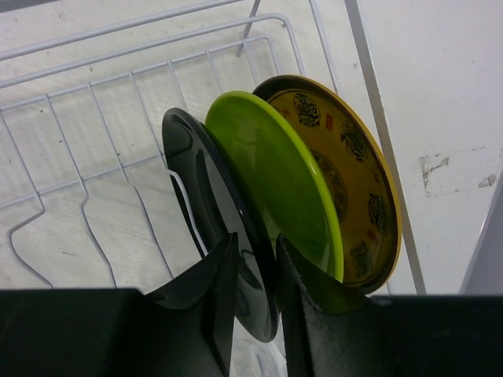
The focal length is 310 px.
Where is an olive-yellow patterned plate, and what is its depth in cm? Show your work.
Pixel: (344, 149)
Edge pixels: (295, 76), (390, 275)
Apparent size = √((390 - 295)² + (275 - 76)²) = 221 px
Actual size ≈ 11.8 cm
Depth = focal length × actual size / apparent size = 310 × 11.8 / 221 = 16.6 cm
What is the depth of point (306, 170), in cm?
13.8
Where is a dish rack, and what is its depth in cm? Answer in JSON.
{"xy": [91, 216], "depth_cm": 24.8}
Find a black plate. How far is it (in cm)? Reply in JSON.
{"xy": [228, 192], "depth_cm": 13.5}
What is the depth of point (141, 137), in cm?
24.9
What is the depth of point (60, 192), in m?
0.240
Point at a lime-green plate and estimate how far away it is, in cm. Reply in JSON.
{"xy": [281, 178], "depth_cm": 15.6}
